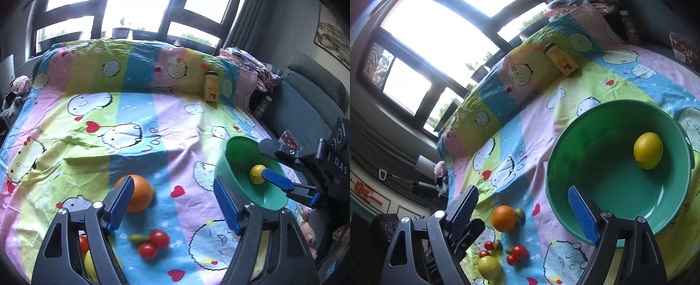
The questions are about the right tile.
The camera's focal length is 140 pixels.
Q: Compute the depth difference, point column 527, row 58 minus point column 556, row 191.
A: 27 cm more distance.
Q: Is the green bowl at column 554, row 154 more in the foreground than point column 553, row 203?
A: No
Q: Range to point column 426, row 143?
A: It's 119 cm away.
Q: Work out which of point column 537, row 209 and point column 448, row 217 is closer to the camera.
A: It's point column 448, row 217.
Q: What is the distance between the green bowl at column 554, row 154 and point column 537, row 209, measured point to point?
A: Estimated: 12 cm.
Q: What depth does the camera see point column 493, row 106 at?
A: Its depth is about 57 cm.
